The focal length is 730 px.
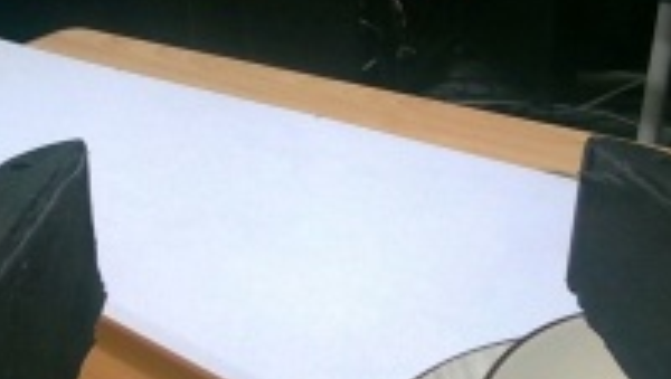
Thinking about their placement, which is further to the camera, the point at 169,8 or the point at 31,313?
the point at 169,8

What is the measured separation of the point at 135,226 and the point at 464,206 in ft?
0.571

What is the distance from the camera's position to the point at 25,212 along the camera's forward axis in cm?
7.6

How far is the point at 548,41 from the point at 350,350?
5.292 ft

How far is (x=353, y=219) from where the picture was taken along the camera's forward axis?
0.383 m

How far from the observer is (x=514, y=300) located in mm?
326

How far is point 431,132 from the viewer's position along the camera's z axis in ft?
1.632

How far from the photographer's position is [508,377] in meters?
0.191

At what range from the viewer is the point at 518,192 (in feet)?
1.309

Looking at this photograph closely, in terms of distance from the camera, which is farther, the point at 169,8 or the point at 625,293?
the point at 169,8

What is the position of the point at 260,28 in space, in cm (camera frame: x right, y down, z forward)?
(-18.1, -38.4, 171.2)

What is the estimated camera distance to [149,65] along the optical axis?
25.38 inches

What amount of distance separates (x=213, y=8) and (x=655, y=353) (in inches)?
63.49

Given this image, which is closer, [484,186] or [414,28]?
[484,186]

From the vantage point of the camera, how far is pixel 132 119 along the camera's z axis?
504 millimetres

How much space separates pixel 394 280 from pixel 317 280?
1.39 inches

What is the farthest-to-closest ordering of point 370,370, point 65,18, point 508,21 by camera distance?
point 508,21, point 65,18, point 370,370

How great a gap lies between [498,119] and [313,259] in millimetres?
220

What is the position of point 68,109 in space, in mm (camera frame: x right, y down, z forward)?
(-197, -59, 520)

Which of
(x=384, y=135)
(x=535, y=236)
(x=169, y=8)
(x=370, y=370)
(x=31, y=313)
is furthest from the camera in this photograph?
(x=169, y=8)

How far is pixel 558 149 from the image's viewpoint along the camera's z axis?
47.4 centimetres

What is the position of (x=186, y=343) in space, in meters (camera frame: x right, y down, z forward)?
(-0.063, 0.065, 0.307)

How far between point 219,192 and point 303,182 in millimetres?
48
